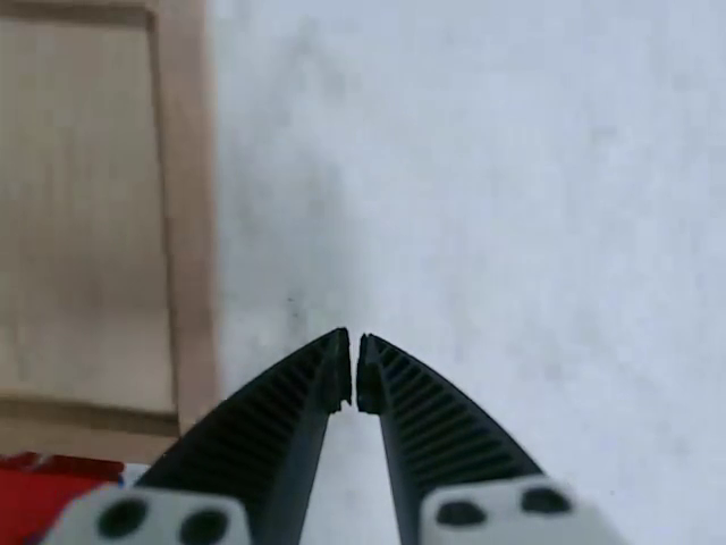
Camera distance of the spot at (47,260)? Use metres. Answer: Maybe 0.128 m.
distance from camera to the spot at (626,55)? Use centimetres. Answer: Depth: 11.3 cm.
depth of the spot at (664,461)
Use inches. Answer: Its depth is about 5.7 in.
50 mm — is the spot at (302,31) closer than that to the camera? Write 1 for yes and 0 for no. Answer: 0
